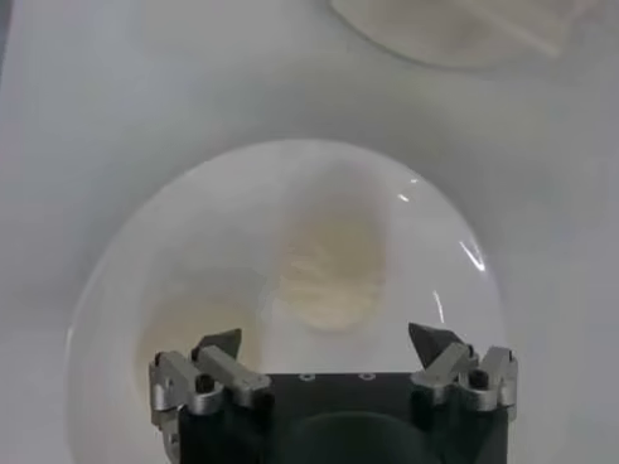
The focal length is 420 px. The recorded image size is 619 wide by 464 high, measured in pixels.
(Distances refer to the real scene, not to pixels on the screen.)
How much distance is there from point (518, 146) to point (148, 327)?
12.93 inches

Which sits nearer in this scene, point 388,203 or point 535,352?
point 388,203

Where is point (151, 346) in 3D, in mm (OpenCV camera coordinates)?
(-104, 75, 271)

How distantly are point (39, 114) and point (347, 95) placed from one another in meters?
0.208

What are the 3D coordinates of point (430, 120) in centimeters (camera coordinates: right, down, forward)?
(9.7, -8.9, 33.5)

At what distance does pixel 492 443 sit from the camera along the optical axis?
137 millimetres

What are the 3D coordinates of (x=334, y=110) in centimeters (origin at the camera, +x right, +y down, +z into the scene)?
(1.9, -9.1, 31.3)

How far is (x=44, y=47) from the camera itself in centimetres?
26.1

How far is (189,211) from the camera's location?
0.267 metres

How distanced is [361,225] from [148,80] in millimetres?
177

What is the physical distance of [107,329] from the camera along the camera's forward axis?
0.840 feet

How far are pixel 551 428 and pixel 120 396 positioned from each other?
36.6 cm

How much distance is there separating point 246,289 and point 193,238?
51mm

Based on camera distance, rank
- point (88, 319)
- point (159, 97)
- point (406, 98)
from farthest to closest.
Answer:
1. point (406, 98)
2. point (159, 97)
3. point (88, 319)

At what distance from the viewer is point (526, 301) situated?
1.185 ft

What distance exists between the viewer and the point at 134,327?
26.5cm

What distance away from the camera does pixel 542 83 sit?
0.364 m

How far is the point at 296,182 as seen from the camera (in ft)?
0.937

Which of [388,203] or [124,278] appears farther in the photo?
[388,203]

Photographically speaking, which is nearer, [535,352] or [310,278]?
[310,278]

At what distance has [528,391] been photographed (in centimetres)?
36.4

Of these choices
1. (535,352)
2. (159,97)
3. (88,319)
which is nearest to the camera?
(88,319)

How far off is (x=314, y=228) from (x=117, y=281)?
0.134 m
